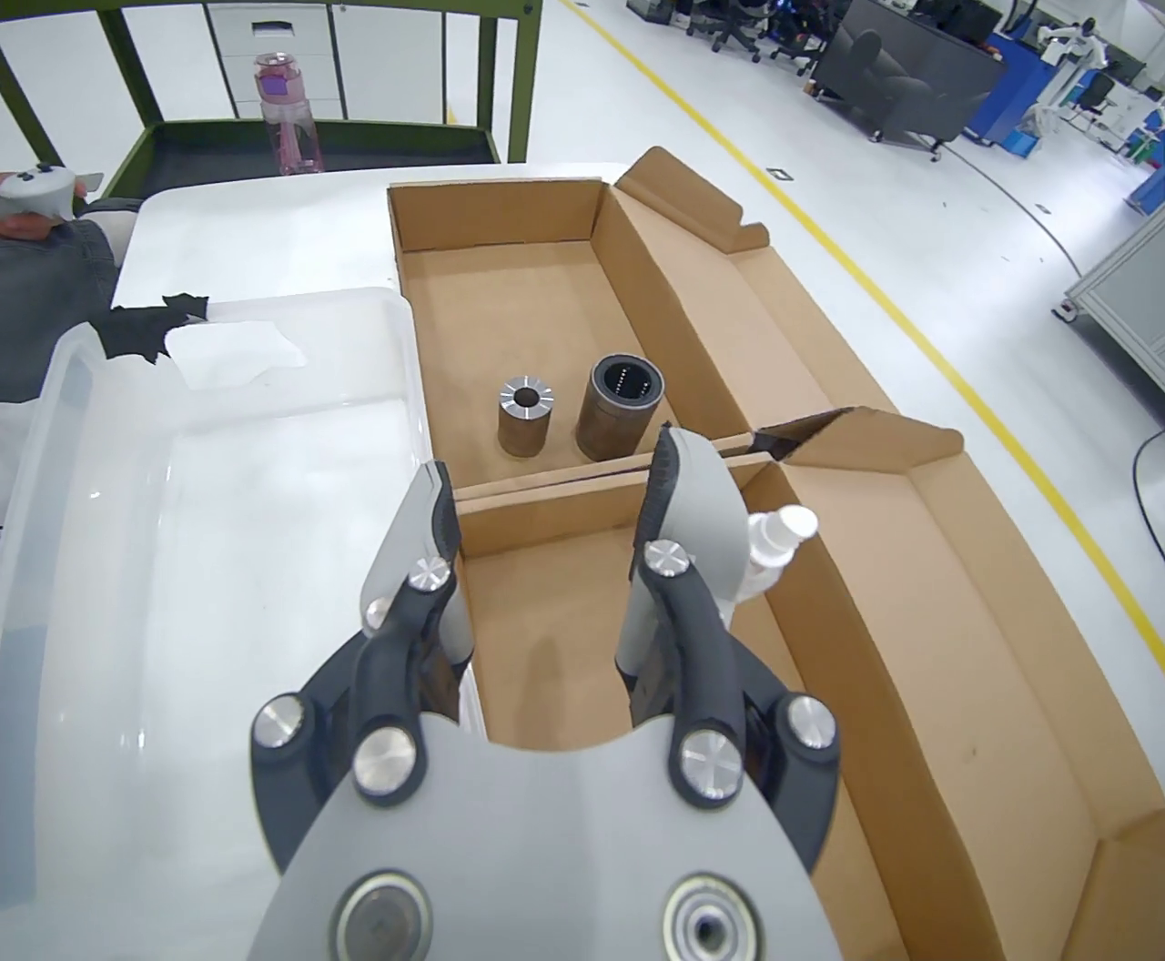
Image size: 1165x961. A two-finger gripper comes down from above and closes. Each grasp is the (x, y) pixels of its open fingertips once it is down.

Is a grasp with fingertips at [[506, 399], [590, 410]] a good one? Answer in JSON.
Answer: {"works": false, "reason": "blocked"}

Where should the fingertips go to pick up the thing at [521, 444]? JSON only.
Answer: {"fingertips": [[485, 420], [561, 426]]}

